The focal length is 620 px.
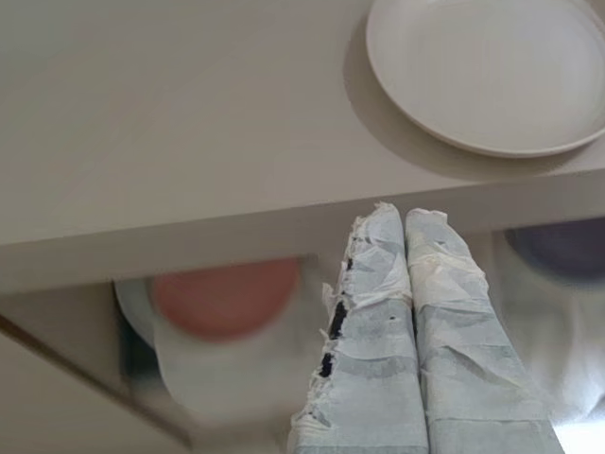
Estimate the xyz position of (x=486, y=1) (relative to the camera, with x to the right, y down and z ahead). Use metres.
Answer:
(0.148, -0.181, 0.495)

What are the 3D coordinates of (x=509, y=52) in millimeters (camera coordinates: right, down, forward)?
(159, -133, 466)

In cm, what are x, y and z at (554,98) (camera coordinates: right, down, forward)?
(18.5, -9.4, 44.3)

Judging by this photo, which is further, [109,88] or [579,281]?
[579,281]

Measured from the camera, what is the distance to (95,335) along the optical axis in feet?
2.518

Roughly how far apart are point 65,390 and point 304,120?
18.17 inches

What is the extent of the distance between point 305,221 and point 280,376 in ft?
1.487

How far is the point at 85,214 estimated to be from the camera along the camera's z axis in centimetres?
42.6

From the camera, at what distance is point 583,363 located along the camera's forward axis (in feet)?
2.829

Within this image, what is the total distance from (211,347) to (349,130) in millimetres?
460

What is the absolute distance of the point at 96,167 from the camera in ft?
1.453

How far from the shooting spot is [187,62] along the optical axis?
48.1 centimetres

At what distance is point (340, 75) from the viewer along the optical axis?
18.34 inches

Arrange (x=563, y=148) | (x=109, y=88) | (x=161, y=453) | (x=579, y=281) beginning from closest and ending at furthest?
(x=563, y=148)
(x=109, y=88)
(x=579, y=281)
(x=161, y=453)

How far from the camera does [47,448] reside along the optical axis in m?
1.003

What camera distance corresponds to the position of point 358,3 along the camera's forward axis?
50.0 cm

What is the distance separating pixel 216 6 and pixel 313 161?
16.9 centimetres

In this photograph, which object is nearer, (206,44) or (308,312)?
(206,44)

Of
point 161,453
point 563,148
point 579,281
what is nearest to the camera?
point 563,148

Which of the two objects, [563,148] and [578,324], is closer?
[563,148]

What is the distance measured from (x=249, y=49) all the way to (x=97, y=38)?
11.9 centimetres

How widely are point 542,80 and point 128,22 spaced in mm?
322

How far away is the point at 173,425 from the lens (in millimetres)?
1029
